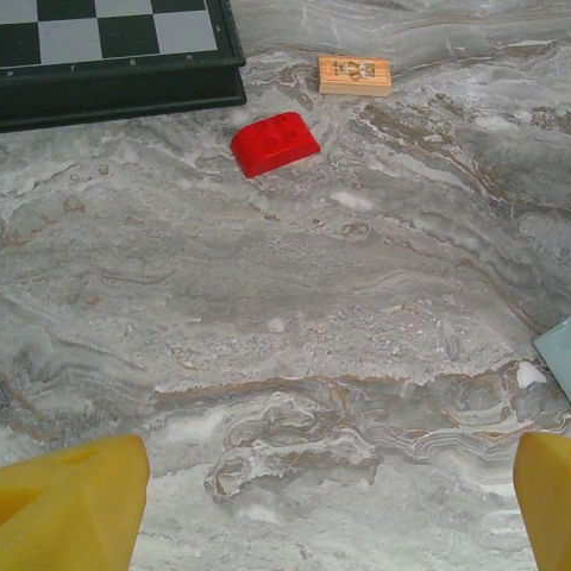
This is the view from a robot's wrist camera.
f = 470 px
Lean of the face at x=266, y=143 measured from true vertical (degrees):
83
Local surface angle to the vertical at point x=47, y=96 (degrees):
4
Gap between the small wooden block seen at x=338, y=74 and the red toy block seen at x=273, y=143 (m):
0.04
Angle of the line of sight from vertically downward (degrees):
21
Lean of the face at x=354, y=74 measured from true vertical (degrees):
85
